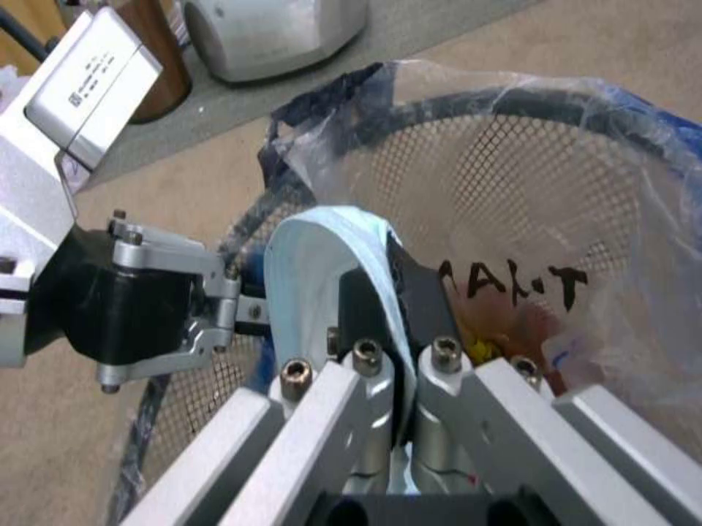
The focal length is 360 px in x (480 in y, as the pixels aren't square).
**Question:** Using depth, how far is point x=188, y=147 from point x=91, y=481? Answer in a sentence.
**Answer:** It's about 64 centimetres.

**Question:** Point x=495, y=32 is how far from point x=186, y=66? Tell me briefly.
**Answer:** Roughly 95 centimetres.

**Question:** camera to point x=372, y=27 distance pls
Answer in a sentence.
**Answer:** The camera is 112 centimetres from point x=372, y=27.

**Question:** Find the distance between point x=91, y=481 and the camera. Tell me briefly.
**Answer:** 52 centimetres from the camera.

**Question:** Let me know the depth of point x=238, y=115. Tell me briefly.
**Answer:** Roughly 98 centimetres from the viewpoint.

